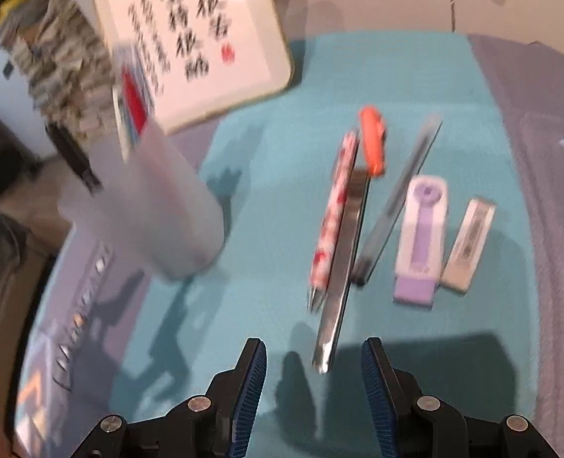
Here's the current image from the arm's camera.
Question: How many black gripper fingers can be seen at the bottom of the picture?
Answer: There are two black gripper fingers.

Question: Is the camera closer to point (x=227, y=311) than to point (x=445, y=87)?
Answer: Yes.

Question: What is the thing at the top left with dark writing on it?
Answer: A white board with calligraphy

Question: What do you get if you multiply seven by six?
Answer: Seven multiplied by six is forty-two.

Question: Which is at less depth: the white rectangular eraser @ (x=470, y=246) or the grey slim pen @ (x=402, y=192)?
Answer: The white rectangular eraser.

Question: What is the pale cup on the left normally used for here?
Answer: It is used for holding pens and other writing tools upright.

Question: Tell me which of the silver metal ruler @ (x=343, y=266) and the orange capped marker @ (x=372, y=142) sits nearer to the lens.
Answer: The silver metal ruler.

